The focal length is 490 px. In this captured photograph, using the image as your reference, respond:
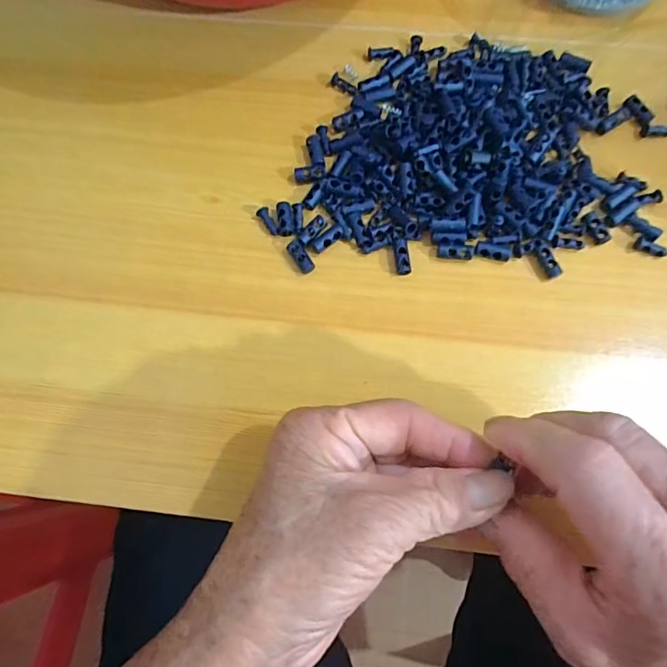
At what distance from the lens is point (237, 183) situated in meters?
0.281

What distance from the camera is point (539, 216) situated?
0.264 metres

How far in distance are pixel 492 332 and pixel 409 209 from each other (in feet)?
0.264

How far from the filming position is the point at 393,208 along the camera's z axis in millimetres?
270

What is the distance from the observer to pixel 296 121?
29.2 centimetres

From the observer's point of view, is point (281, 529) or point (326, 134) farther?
point (326, 134)

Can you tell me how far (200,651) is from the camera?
155 millimetres

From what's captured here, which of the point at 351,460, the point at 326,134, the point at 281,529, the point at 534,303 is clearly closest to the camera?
the point at 281,529

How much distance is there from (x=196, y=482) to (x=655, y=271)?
10.32 inches

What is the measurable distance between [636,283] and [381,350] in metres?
0.142

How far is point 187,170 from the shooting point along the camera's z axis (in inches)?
11.10

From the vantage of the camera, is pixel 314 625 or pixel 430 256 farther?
pixel 430 256

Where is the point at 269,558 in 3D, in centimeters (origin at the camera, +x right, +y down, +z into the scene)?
(-2.1, 7.3, 15.9)

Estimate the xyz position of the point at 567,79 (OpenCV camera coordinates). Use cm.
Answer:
(13.8, -15.0, 28.9)

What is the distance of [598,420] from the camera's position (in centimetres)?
16.6

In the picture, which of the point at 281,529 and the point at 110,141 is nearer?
the point at 281,529

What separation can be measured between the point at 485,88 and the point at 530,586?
0.847 ft

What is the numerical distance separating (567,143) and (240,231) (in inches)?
7.54

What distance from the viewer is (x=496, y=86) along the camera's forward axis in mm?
286

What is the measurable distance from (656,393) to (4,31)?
0.435 m

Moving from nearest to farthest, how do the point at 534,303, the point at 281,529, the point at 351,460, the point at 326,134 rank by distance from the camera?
the point at 281,529 < the point at 351,460 < the point at 534,303 < the point at 326,134

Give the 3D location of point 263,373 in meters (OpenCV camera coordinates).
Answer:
(-0.036, 0.020, 0.252)

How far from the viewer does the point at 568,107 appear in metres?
0.282
